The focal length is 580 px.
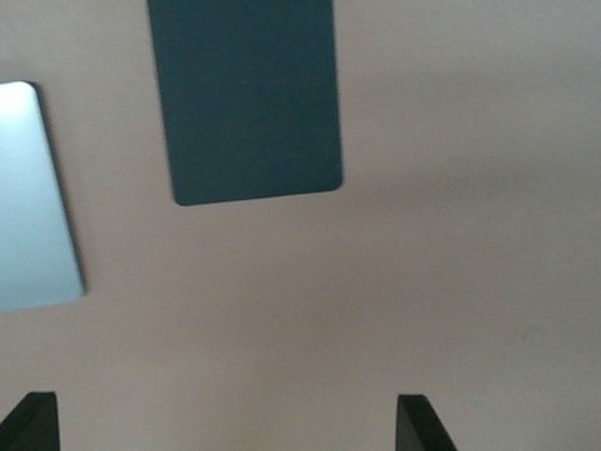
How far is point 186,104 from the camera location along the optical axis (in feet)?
1.698

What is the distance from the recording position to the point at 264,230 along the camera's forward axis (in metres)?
0.563

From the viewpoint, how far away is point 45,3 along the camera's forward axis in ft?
1.571

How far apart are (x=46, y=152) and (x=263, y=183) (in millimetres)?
201

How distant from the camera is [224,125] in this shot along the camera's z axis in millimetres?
527

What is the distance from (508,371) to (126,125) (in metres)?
0.477

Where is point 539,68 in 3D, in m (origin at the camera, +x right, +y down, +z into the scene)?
(0.224, -0.148, 0.551)

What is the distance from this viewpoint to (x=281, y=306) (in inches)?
23.21

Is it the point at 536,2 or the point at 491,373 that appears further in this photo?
the point at 491,373

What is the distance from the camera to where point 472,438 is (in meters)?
0.666

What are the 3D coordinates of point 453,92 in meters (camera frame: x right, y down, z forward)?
(0.143, -0.125, 0.547)

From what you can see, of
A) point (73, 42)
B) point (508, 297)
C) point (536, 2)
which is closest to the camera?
point (73, 42)

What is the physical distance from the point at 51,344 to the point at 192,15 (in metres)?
0.354

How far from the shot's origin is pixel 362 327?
0.608 meters

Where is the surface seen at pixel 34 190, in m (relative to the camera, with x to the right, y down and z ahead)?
(-0.246, -0.032, 0.515)

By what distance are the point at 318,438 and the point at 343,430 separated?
0.095 ft

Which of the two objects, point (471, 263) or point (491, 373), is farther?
point (491, 373)

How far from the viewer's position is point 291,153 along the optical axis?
54.3cm

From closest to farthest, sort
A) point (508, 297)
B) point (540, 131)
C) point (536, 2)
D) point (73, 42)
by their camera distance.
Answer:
point (73, 42)
point (536, 2)
point (540, 131)
point (508, 297)

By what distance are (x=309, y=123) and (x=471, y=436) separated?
40.0cm

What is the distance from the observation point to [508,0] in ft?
1.733

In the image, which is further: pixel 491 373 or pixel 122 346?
pixel 491 373

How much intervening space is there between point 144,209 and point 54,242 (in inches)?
3.58
